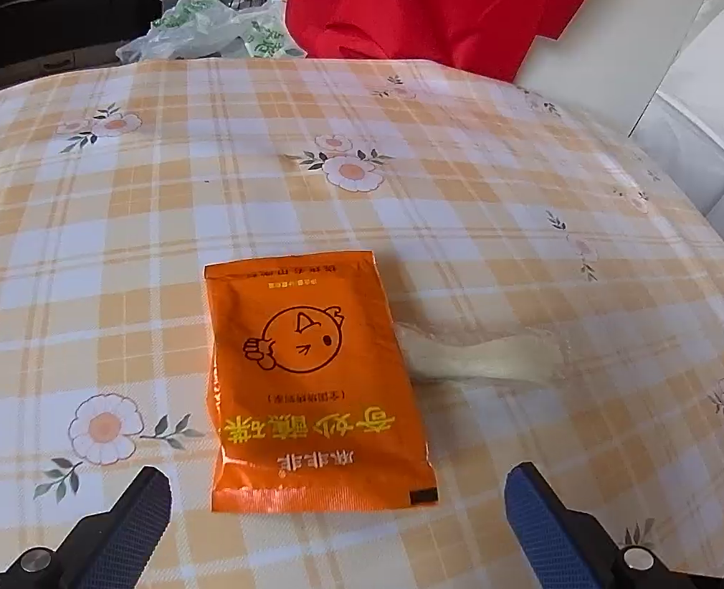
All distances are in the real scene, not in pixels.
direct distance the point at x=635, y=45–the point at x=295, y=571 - 72.6 cm
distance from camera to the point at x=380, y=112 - 35.0 cm
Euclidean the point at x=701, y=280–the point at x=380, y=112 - 34.3 cm
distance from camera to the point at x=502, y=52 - 44.0 cm
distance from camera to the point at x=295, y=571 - 12.6 cm
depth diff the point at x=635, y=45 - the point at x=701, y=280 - 13.9 cm
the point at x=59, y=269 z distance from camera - 17.9 cm
